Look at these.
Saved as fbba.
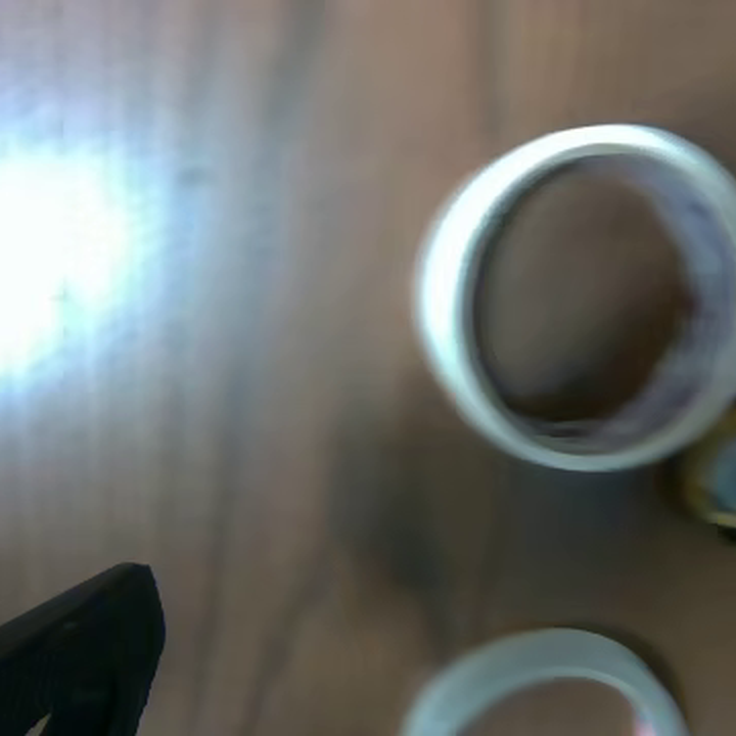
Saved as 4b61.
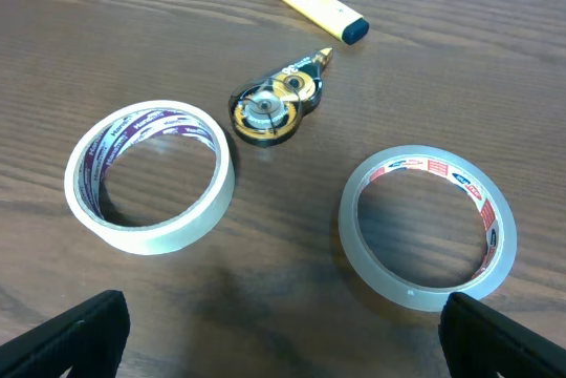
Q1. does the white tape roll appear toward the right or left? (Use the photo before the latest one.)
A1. right

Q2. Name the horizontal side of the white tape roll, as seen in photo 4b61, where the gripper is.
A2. right

